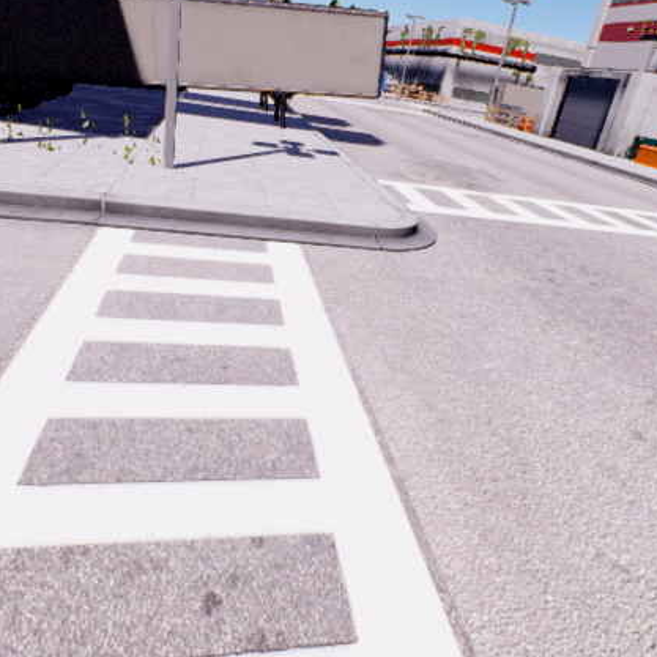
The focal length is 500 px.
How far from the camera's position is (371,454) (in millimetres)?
3910

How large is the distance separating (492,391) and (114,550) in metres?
3.46

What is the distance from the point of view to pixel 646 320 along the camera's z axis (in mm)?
7246

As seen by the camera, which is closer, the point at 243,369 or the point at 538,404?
the point at 243,369

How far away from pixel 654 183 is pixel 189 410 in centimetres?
2476

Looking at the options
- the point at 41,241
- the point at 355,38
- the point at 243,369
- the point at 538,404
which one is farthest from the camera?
the point at 355,38

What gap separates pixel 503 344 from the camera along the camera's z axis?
586 cm

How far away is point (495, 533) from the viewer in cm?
347

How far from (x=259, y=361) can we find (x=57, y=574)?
2.32 m

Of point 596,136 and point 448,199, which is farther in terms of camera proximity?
point 596,136

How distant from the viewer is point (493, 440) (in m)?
4.30

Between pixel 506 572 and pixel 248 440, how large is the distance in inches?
73.5

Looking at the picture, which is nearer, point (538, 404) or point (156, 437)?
point (156, 437)

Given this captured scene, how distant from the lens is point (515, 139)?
31723 mm

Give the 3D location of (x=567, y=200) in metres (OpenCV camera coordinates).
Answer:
(7.26, -3.94, 14.97)

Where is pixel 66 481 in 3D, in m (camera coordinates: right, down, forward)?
(-1.62, 0.92, 3.24)

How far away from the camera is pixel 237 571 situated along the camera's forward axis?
2.93 metres

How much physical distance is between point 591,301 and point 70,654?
24.4ft

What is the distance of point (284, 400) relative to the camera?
429 cm

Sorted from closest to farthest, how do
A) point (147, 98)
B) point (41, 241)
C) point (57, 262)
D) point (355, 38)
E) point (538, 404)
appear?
1. point (538, 404)
2. point (57, 262)
3. point (41, 241)
4. point (355, 38)
5. point (147, 98)

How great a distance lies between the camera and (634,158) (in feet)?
95.5

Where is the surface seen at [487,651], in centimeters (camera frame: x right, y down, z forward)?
(81, 162, 280)

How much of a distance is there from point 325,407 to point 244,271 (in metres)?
2.77
